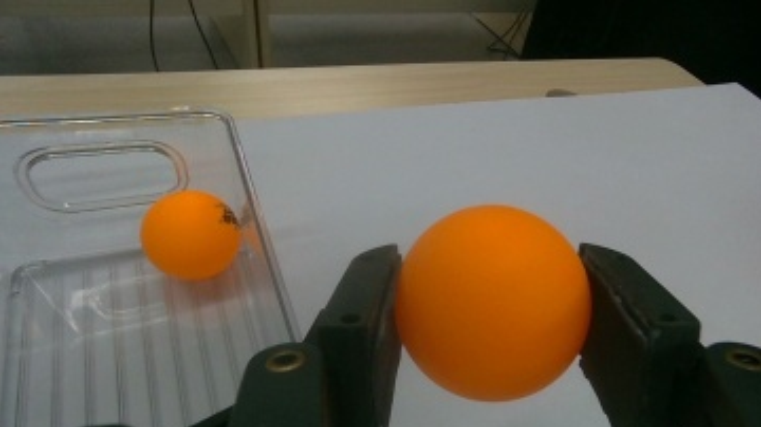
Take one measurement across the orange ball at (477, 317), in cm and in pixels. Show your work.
Physical span: about 3.4 cm
Edges: (424, 371), (560, 235)
Apparent span = sqrt((560 - 424)^2 + (371 - 235)^2) = 192 px
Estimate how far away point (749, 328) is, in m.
0.283
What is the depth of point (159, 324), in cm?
20.1
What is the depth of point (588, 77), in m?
0.524
